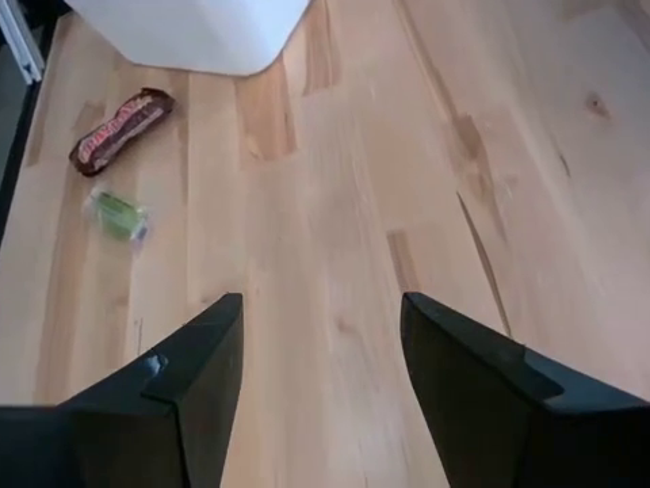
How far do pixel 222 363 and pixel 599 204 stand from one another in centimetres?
21.9

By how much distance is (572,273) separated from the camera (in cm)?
21.8

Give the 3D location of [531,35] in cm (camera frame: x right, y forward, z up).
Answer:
(12.9, 28.5, 13.1)

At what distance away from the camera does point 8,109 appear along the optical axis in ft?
6.919

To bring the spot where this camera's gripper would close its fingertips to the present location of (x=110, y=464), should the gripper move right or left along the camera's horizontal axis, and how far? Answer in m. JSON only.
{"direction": "left", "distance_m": 0.022}

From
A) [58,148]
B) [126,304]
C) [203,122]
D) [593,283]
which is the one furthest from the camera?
[58,148]

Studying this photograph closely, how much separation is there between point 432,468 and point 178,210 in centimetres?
22.7

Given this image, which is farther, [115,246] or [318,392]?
[115,246]

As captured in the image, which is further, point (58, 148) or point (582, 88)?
point (58, 148)

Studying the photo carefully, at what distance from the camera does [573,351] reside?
20.4 cm

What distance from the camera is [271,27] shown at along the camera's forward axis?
0.329 m

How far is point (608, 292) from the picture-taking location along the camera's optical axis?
21.0 centimetres

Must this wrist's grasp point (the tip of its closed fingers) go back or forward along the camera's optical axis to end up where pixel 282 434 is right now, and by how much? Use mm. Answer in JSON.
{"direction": "forward", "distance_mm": 114}

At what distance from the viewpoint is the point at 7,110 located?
2101mm

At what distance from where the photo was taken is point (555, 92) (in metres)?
0.262

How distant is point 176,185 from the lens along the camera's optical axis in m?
0.323

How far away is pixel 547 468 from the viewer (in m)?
0.062

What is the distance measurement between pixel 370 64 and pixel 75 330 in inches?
10.96

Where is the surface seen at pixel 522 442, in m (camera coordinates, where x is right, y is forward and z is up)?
(0.029, 0.067, -0.029)

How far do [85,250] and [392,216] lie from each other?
23.0 cm

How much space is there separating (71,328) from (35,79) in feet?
1.059

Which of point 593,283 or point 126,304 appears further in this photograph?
point 126,304

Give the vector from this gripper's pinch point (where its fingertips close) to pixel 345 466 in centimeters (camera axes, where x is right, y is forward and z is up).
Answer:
(0.7, 10.0, -8.7)

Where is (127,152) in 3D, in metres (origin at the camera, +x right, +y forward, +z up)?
(-0.165, 0.357, 0.076)

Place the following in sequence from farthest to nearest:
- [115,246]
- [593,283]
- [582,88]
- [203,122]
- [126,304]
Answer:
[203,122], [115,246], [126,304], [582,88], [593,283]

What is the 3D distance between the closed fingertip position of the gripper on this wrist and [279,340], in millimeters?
144
